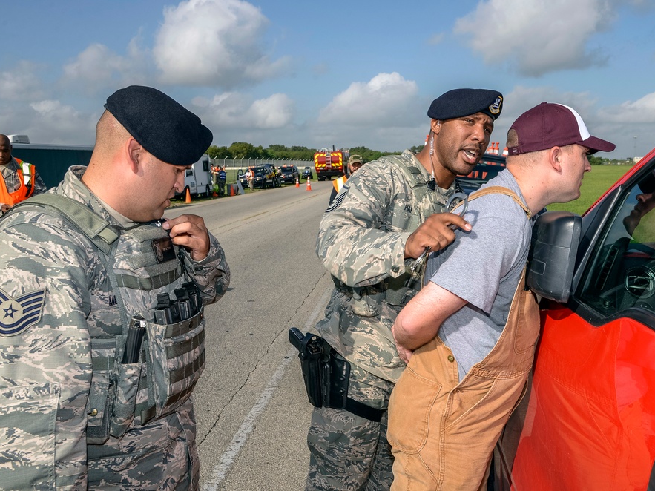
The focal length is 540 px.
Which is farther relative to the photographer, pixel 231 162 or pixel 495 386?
pixel 231 162

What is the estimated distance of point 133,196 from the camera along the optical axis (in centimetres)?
175

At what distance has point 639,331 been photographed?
1.40 m

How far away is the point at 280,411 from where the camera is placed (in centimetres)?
412

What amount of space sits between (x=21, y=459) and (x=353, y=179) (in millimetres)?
1618

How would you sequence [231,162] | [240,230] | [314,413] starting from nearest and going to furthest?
[314,413] → [240,230] → [231,162]

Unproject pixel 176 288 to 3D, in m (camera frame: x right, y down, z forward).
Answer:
(-0.54, 0.15, 1.92)

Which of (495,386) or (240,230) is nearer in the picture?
(495,386)

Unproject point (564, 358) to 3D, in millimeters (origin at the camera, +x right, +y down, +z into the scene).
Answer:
(744, 355, 1698)

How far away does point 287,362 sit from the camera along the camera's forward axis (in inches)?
200

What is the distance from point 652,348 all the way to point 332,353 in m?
1.45

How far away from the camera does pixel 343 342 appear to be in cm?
246

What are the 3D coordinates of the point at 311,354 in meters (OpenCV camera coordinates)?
(-0.08, 0.51, 2.53)

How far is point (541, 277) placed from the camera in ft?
5.48

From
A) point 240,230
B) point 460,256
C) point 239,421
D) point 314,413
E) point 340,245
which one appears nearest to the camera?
point 460,256

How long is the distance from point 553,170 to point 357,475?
5.19 feet

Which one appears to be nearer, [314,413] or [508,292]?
[508,292]

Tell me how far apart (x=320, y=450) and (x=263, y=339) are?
3.27m

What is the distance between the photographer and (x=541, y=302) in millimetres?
2085

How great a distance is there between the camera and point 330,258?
2.09 m

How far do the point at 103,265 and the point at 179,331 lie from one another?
0.33 meters

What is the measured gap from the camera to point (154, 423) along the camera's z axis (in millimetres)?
1817

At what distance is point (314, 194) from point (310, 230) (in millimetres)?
16641
